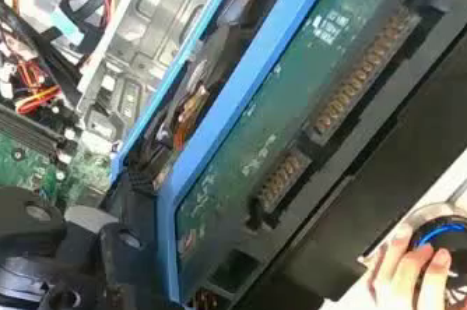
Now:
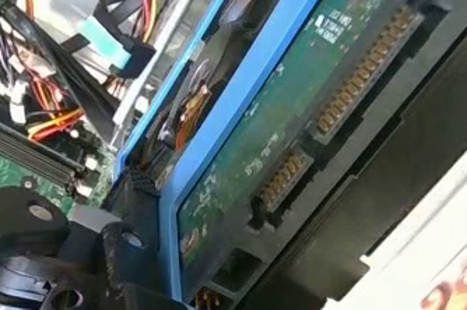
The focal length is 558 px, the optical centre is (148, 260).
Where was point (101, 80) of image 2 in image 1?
[74, 62]
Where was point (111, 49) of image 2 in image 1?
[70, 32]
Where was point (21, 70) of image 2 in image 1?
[8, 54]
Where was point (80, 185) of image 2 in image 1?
[61, 153]
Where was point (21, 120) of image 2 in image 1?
[9, 96]
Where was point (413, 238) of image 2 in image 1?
hidden
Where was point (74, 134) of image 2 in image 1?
[55, 110]
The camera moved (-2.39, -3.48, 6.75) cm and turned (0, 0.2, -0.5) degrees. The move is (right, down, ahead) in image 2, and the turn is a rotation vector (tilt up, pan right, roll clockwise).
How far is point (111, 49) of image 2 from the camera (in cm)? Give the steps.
In image 1: (70, 32)
Lens distortion: small
With the camera's turn undone = (70, 32) rotated by (0, -0.2, 0.5) degrees = (70, 31)
Disparity in x = 70 - 111 = -41 px
Pixels from centre = 70 - 148 = -78 px
Depth = (focal length * move right - pixels from centre * move ahead) / disparity = (558 * (-2.39) - (-78) * 6.75) / (-41) = (-1333.62 - (-526.5)) / (-41) = -807.12 / (-41) = 19.7 cm
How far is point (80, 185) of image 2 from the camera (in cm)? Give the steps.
In image 1: (61, 153)
Lens distortion: small
With the camera's turn undone = (61, 153) rotated by (0, -0.2, 0.5) degrees = (60, 152)
Disparity in y = 152 - 185 = -33 px
Pixels from centre = 152 - 260 = -108 px
Depth = (focal length * move down - pixels from centre * move ahead) / disparity = (558 * (-3.48) - (-108) * 6.75) / (-33) = (-1941.84 - (-729)) / (-33) = -1212.84 / (-33) = 36.8 cm
